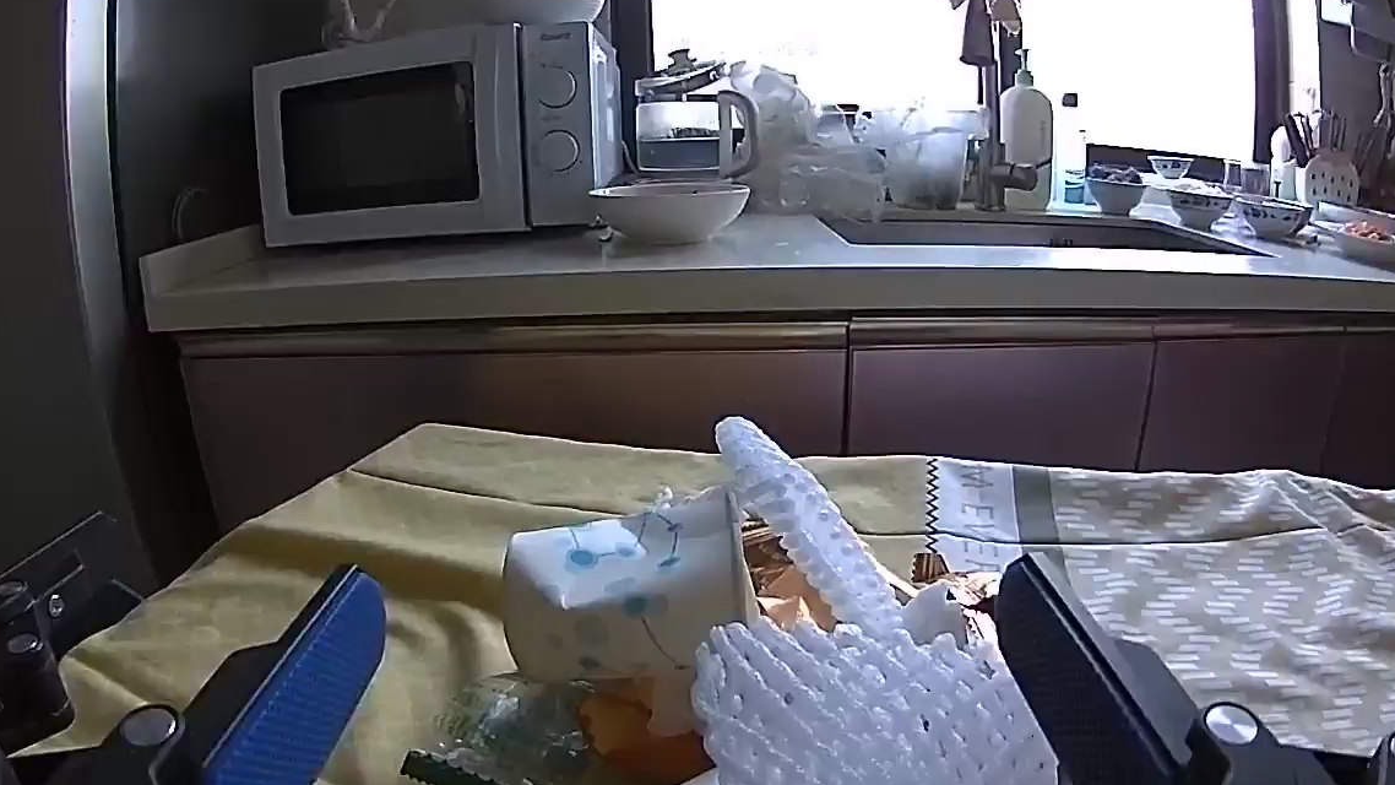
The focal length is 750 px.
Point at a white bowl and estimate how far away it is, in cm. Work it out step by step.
Pixel: (650, 212)
Opposite edges: (596, 213), (738, 213)
Apparent size = 738 - 596 = 142 px
Real size ≈ 15.8 cm
Depth = focal length × real size / apparent size = 750 × 15.8 / 142 = 83.5 cm
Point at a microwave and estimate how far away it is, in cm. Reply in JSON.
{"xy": [459, 129], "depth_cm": 82.3}
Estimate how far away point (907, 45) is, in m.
1.240
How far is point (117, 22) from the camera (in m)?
0.590
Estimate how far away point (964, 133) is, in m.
1.093
